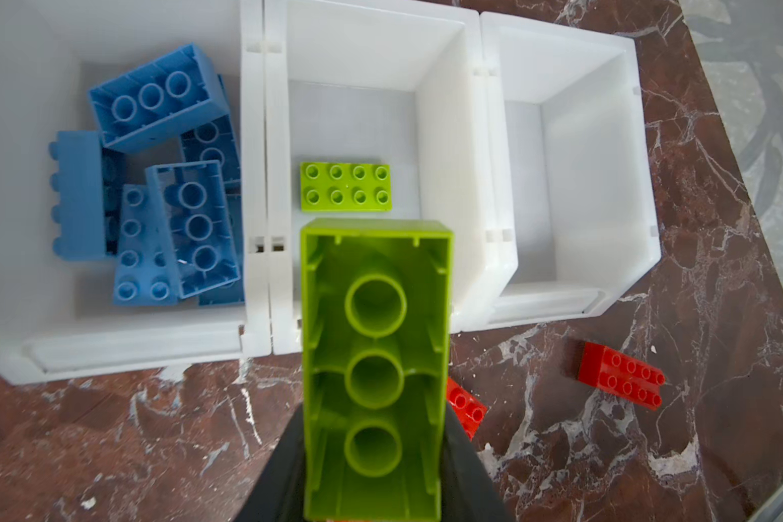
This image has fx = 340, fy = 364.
Taking the red lego at pixel (612,372) as the fixed target, in which direction, right or left, must the lime green lego at pixel (390,474) travel within the frame?
1. right 2. left
1
To bring the blue lego at pixel (165,97) to the red lego at pixel (612,372), should the robot move it toward the left or the right side of the image?
1. left 2. right
2
From what you can see, is the red lego at pixel (612,372) too wide to fit between fingers opened to 10 mm?
1. No 2. Yes
2
Pick up or down. In the frame, which way is the blue lego at pixel (165,97) from the lime green lego at pixel (390,474)?
1. down 2. up
2
Which way in the image, up or down, should the robot move the blue lego at pixel (165,97) to put it at the red lego at pixel (612,372)?
1. down 2. up
1
To be at the lime green lego at pixel (390,474), must the red lego at pixel (612,372) go farther from the camera or closer to it?
1. farther 2. closer
2
